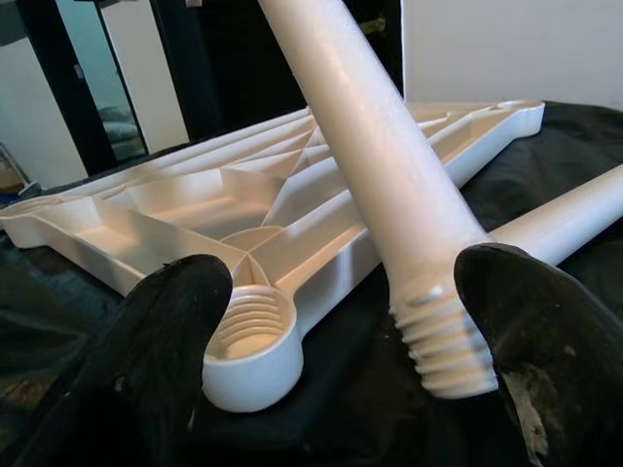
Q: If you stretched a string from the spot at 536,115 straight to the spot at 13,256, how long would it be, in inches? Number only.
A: 21.7
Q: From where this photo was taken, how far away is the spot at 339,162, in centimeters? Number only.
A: 15.1
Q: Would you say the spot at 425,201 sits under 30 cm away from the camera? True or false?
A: True
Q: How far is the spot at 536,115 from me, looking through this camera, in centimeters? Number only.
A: 42.8
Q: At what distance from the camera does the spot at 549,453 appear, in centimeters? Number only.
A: 6.4
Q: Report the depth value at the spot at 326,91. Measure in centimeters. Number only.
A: 14.8
